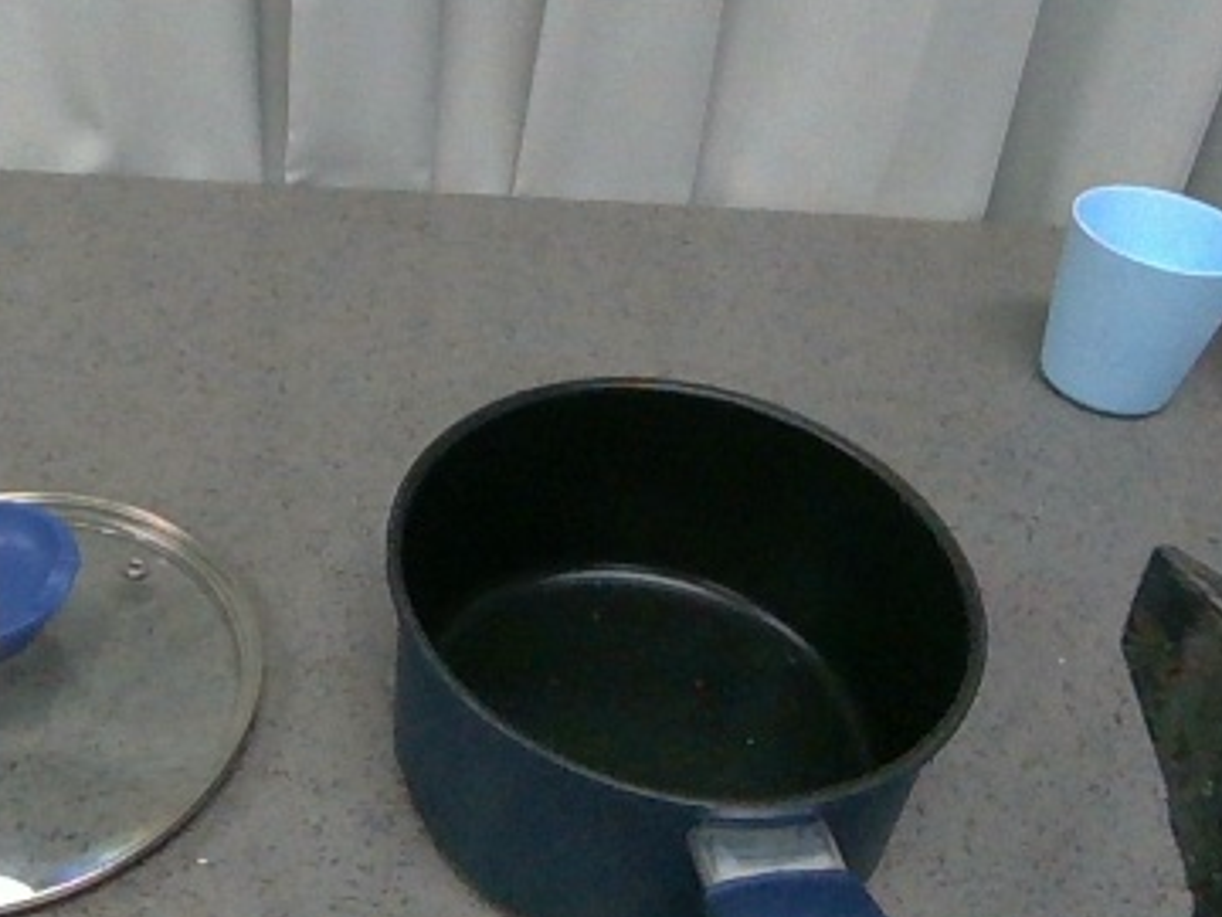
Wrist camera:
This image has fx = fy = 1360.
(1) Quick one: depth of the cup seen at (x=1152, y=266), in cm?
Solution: 55.7
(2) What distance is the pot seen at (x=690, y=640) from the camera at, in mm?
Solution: 464
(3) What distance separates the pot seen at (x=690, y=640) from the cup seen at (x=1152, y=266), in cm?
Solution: 26.5
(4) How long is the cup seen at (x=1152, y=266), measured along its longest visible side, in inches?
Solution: 4.1
